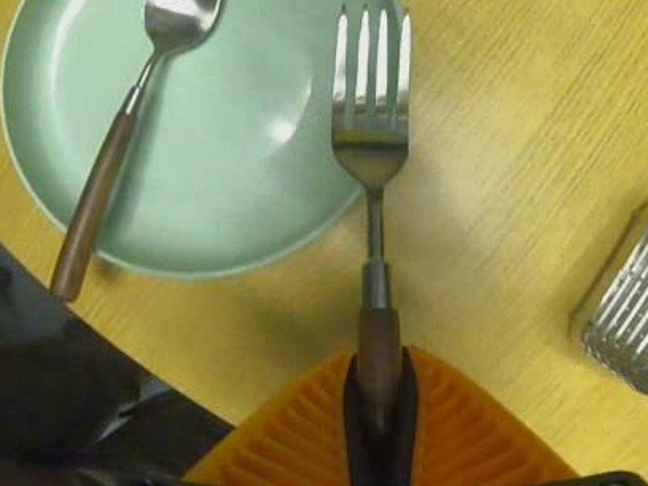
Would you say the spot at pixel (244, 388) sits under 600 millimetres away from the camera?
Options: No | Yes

Yes

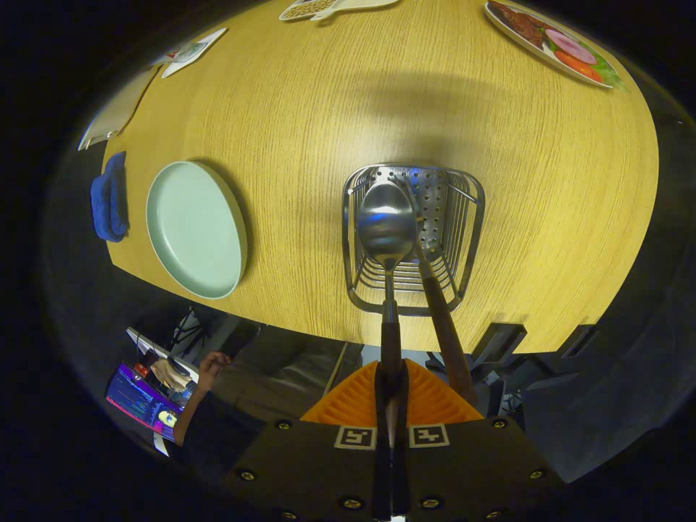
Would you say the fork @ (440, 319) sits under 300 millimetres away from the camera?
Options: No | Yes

Yes

